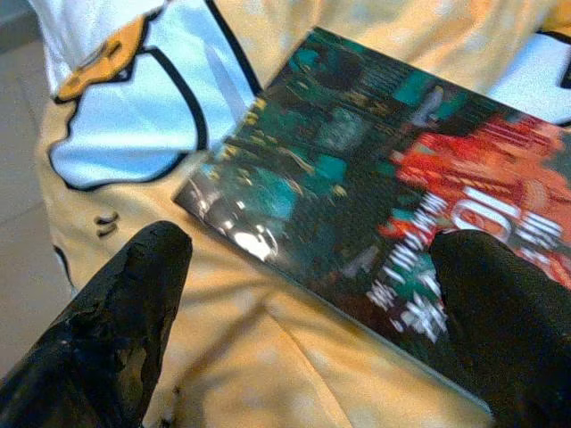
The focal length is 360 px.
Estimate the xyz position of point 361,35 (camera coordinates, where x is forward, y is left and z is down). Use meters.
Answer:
(0.209, -0.044, -0.102)

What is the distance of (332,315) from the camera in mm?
161

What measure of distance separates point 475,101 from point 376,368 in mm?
144

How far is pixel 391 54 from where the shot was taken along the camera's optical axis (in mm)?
205

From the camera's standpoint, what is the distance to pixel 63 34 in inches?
14.42

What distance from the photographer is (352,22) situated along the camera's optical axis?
0.21m

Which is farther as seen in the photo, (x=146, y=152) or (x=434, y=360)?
(x=146, y=152)

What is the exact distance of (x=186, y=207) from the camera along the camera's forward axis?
18.2 centimetres

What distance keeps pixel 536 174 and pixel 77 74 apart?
276 mm

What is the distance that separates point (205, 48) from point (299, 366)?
176 millimetres

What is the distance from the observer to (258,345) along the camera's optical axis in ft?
0.55

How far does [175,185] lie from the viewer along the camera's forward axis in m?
0.20

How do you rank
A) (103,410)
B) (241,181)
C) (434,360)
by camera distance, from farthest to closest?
1. (241,181)
2. (434,360)
3. (103,410)

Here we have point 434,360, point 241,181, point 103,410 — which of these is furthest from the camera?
point 241,181

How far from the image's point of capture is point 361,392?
0.484ft

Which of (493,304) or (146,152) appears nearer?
(493,304)

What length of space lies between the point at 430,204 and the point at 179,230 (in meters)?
0.12

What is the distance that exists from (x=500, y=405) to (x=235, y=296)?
122 mm

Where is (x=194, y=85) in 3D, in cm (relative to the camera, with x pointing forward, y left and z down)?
(20.3, 5.2, -7.1)

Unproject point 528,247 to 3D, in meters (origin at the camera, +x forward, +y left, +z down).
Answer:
(0.153, -0.104, 0.016)

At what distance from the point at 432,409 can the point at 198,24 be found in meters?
0.22

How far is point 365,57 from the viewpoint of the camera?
20.4 cm

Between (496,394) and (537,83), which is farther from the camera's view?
(537,83)
